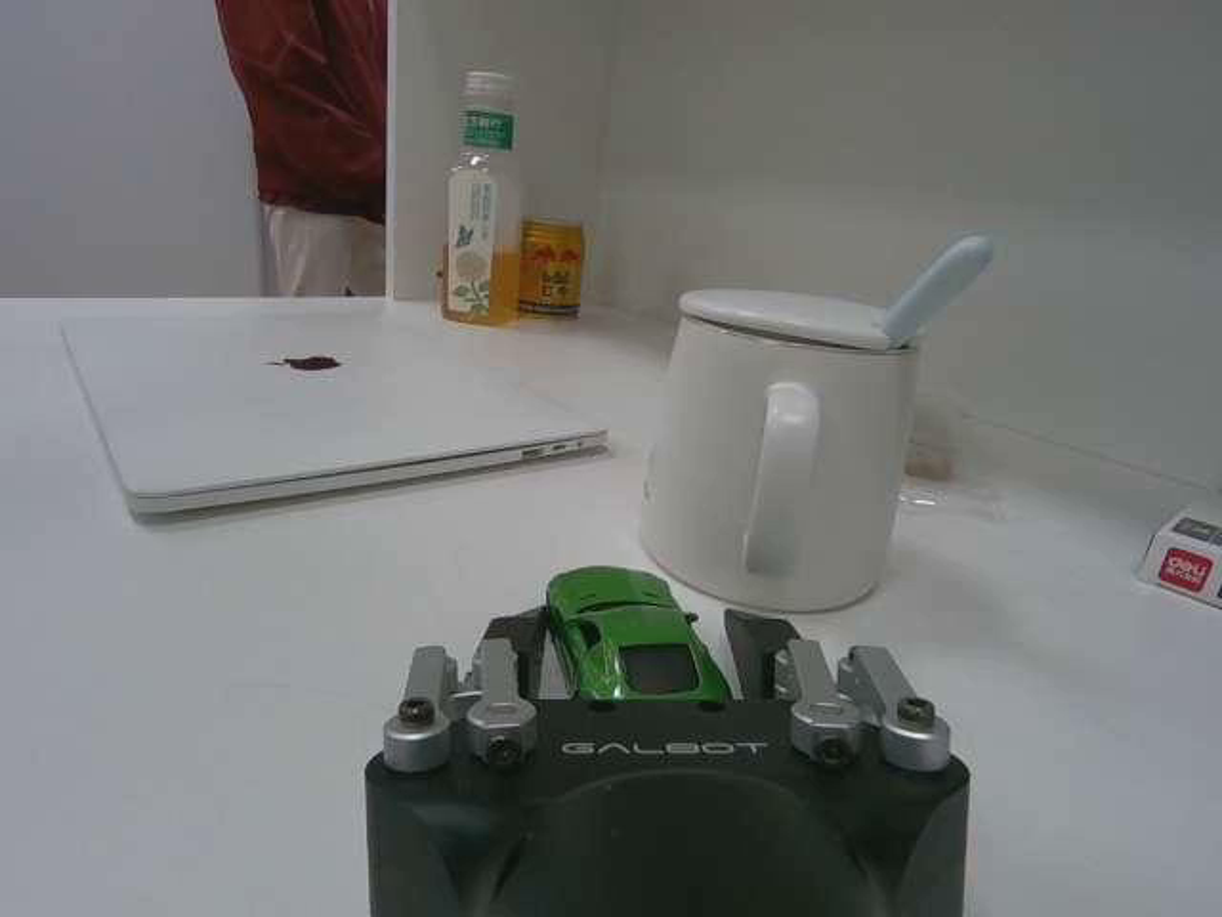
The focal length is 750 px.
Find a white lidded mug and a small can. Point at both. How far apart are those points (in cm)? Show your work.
White lidded mug: pixel (785, 449), depth ≈ 20.6 cm
Small can: pixel (550, 268), depth ≈ 69.2 cm
Gap in the image plane ≈ 20.4 cm
Depth gap = 69.2 − 20.6 = 48.6 cm
Distance = √(gap in the image plane² + depth gap²) = √(20.4² + 48.6²) = 52.7 cm
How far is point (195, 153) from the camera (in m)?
1.784
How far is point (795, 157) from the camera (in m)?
0.625
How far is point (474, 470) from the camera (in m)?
0.340
